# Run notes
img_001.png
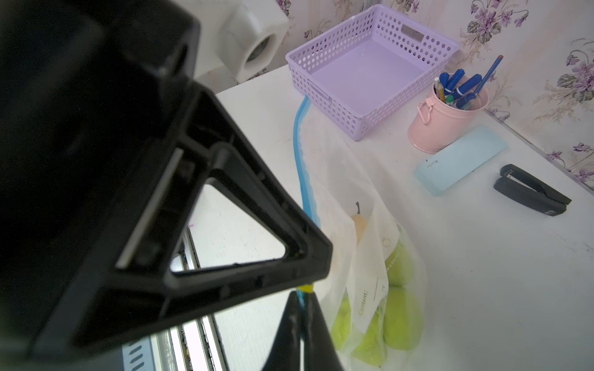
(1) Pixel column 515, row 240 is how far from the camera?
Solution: Around 14.4 inches.
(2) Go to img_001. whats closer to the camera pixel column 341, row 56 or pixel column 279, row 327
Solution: That's pixel column 279, row 327.
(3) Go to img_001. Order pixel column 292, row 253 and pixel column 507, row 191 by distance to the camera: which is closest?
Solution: Pixel column 292, row 253 is nearer.
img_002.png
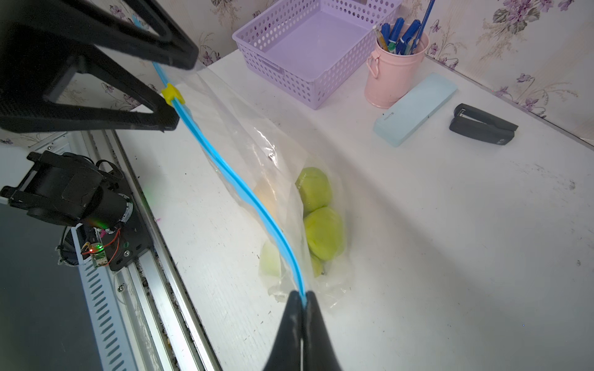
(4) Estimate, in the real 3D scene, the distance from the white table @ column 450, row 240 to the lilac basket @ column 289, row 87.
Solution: Estimated: 16.5 inches.
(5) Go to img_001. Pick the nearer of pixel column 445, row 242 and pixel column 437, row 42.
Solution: The nearer one is pixel column 445, row 242.
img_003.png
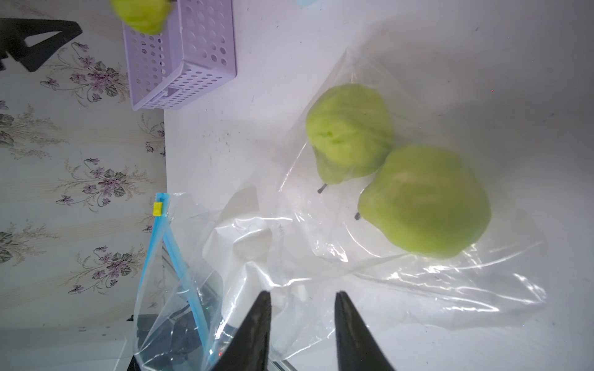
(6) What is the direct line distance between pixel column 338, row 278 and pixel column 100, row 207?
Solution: roughly 23.8 inches
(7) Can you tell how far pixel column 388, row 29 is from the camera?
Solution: Its depth is about 7.0 inches.
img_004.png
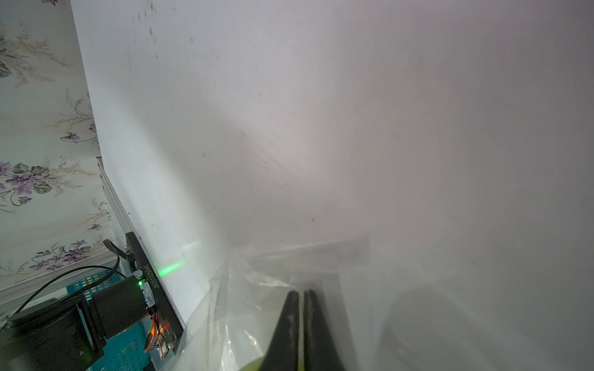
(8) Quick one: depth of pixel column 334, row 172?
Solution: 2.7 inches.
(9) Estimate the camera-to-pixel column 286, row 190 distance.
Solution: The camera is 3.3 inches from pixel column 286, row 190.
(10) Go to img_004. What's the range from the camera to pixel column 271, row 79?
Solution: The camera is 3.0 inches from pixel column 271, row 79.
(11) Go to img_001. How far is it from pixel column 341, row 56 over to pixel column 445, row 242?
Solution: About 20.8 inches.
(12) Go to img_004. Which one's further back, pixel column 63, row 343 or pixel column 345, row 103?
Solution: Pixel column 63, row 343 is more distant.
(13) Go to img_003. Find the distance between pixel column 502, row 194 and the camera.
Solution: It's roughly 5.6 inches from the lens.
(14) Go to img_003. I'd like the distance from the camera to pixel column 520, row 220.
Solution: Somewhere near 5.5 inches.
